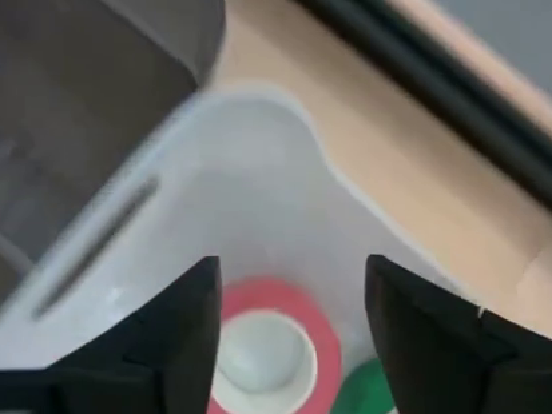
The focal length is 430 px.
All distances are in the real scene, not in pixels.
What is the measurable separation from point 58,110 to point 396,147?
6.00 inches

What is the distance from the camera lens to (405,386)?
0.306ft

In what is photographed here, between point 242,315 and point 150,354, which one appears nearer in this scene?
point 150,354

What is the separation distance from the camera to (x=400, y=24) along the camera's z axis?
18.8 cm

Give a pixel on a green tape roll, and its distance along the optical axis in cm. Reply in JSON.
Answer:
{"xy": [361, 406], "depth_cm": 18.5}

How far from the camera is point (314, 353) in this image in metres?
0.19

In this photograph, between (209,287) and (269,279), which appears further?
(269,279)

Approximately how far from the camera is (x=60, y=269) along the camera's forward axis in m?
0.18

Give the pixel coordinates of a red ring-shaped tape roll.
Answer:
[266, 359]

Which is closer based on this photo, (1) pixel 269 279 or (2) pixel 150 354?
(2) pixel 150 354

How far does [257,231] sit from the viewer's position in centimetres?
19.4

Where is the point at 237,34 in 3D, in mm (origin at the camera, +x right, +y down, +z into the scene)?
(-18, -77, 194)

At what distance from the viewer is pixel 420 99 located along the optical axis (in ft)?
0.66

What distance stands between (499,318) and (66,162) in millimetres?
175

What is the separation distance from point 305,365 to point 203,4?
167 mm

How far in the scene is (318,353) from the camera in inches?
7.40

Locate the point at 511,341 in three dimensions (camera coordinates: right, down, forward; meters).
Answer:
(0.036, 0.021, 0.068)

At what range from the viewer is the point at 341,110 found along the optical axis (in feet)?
0.65

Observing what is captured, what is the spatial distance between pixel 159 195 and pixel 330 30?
0.11 metres
